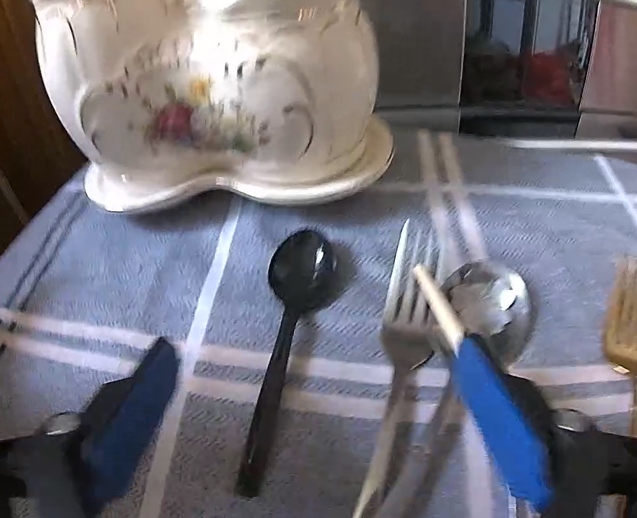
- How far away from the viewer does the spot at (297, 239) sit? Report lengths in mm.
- Approx. 184 mm.
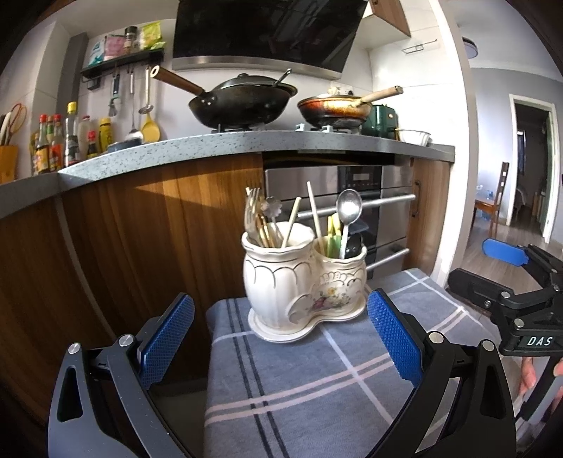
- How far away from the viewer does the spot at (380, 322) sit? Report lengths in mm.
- Approx. 86 mm.
